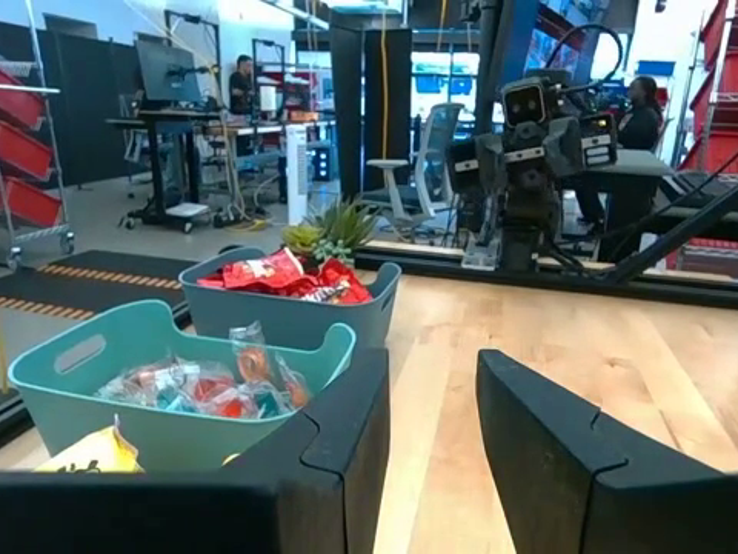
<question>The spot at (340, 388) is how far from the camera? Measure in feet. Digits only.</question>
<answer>0.3</answer>
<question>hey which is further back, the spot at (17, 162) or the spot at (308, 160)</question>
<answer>spot at (308, 160)</answer>
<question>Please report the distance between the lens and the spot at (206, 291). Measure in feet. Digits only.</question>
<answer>1.5</answer>
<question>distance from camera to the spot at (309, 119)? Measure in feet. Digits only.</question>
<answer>14.6</answer>
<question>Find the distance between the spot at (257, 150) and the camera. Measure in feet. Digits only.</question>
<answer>14.7</answer>
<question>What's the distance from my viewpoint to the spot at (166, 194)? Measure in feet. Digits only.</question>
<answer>14.4</answer>
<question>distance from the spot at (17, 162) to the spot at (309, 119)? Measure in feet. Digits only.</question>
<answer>7.1</answer>
